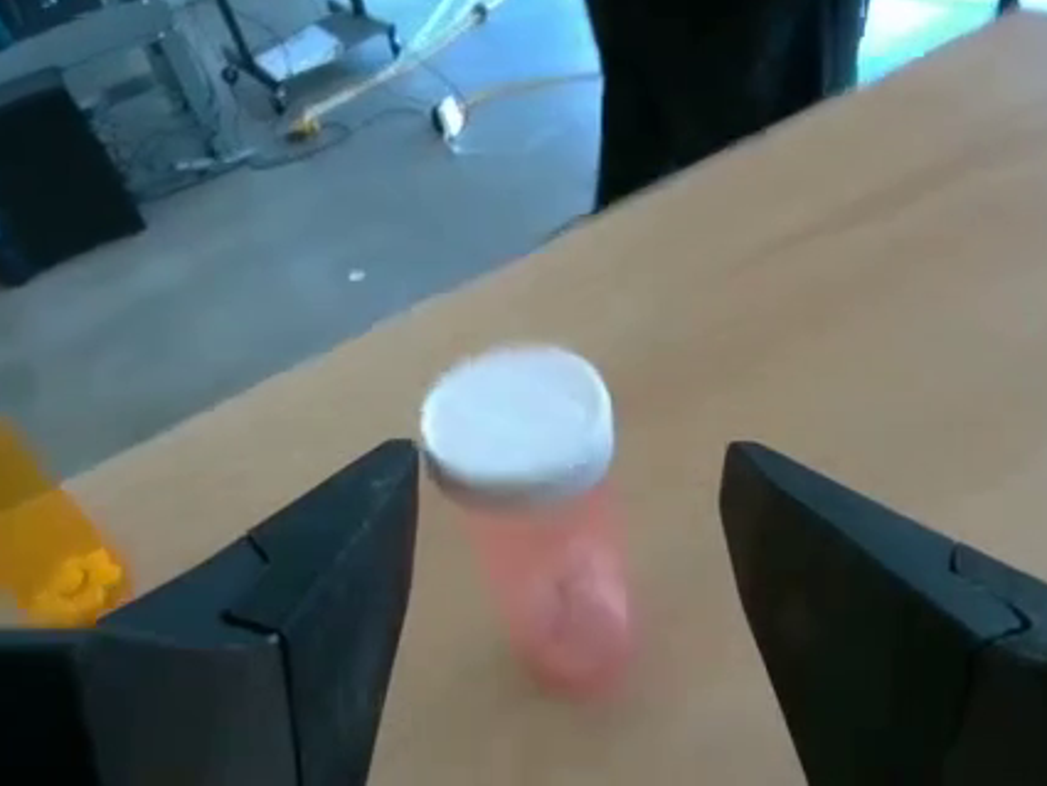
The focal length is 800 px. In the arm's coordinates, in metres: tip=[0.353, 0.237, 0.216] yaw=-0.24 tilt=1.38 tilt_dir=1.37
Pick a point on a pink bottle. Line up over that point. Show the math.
Pink bottle: pixel (538, 518)
Where the gripper would land: (570, 488)
Error right in the picture ≈ -0.005 m
Error up in the picture ≈ 0.000 m
Picture right, in the arm's axes = (cos(yaw), sin(yaw)) = (cos(-0.24), sin(-0.24)) = (0.971, -0.238)
Picture up, in the arm's axes = (-sin(yaw), cos(yaw)) = (0.238, 0.971)
Move = error right × picture right + error up × picture up = -0.005 × (0.971, -0.238) + 0.000 × (0.238, 0.971) = (-0.005, 0.001) m
Goal = tip + move = (0.353, 0.237) + (-0.005, 0.001) = (0.348, 0.238) m
Distance to move = √((-0.005)² + 0.001²) = 0.005 m
Lined up before the move (within 0.02 m)? 0.005 < 0.02, so yes
